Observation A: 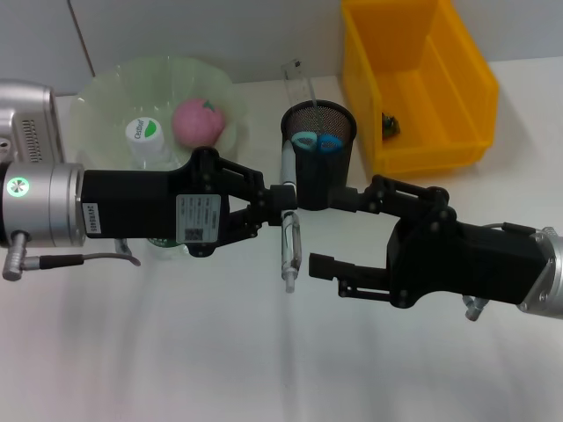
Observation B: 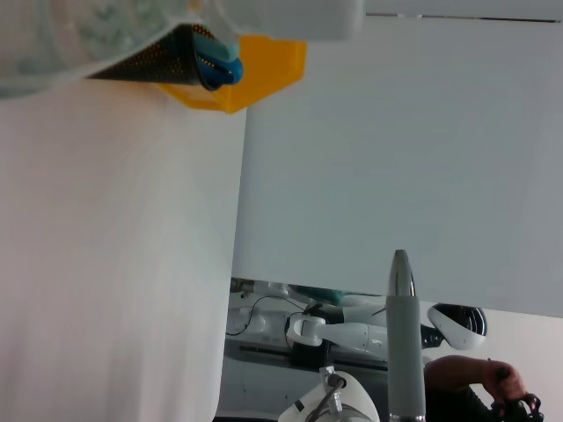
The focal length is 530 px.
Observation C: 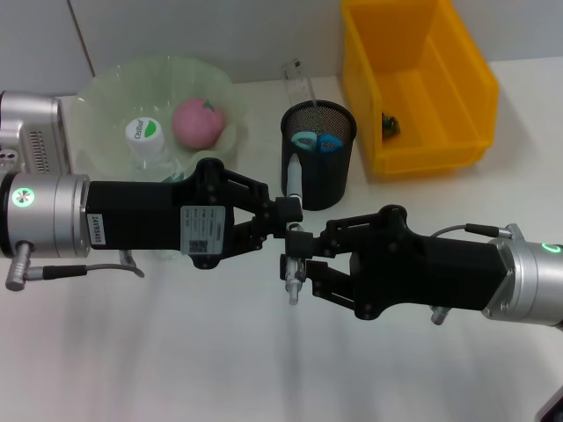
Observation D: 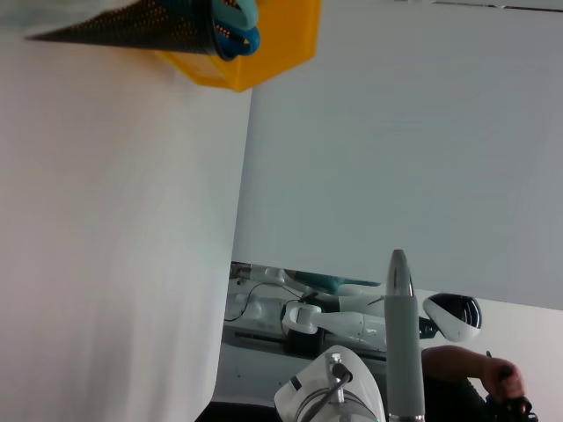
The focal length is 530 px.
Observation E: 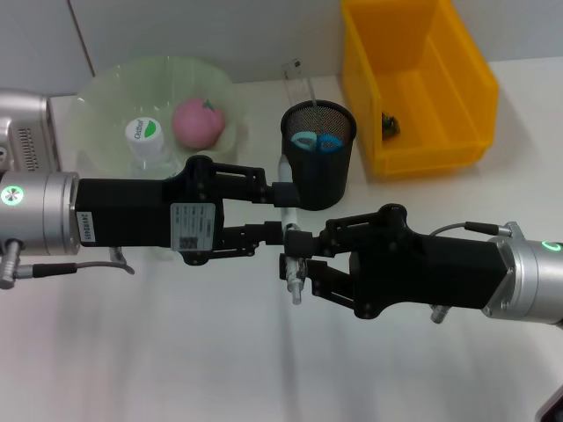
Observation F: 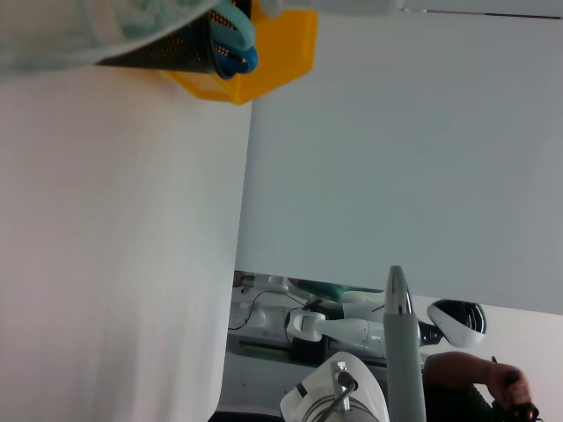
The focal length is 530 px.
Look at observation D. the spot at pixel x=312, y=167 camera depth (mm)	782
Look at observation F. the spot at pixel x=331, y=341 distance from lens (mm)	1995
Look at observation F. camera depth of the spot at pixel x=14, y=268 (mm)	282
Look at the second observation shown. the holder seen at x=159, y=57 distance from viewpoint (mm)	239
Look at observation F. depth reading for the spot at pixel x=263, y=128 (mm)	805
